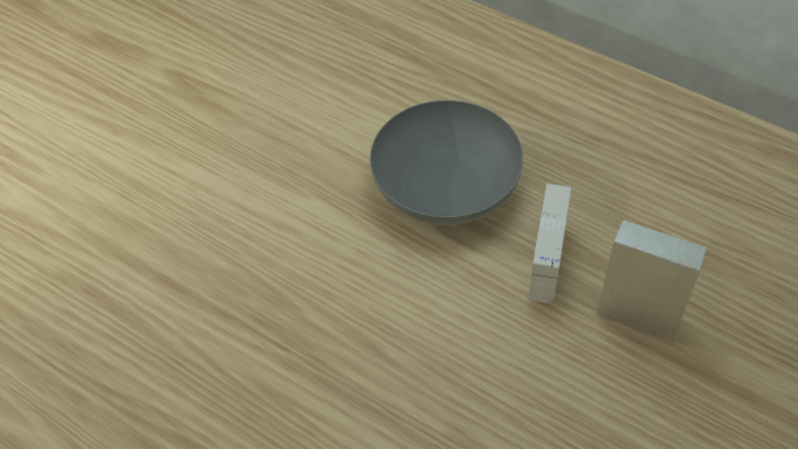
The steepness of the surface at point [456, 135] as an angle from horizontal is 39°.
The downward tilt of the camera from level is 53°.
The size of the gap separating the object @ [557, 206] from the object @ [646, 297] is 0.051 m.
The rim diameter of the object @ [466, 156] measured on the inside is 0.187 m.
